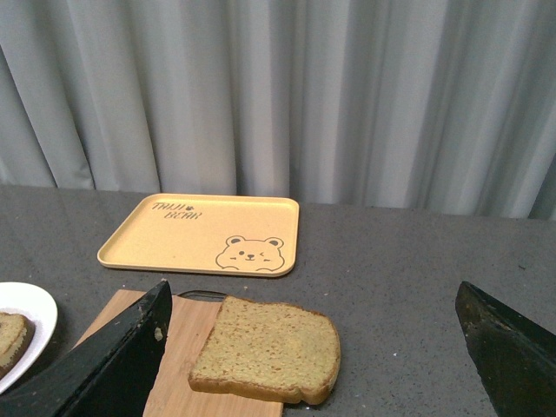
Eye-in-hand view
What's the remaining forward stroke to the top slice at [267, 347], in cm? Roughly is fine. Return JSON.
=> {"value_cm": 17}
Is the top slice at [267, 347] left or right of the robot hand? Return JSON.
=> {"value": "left"}
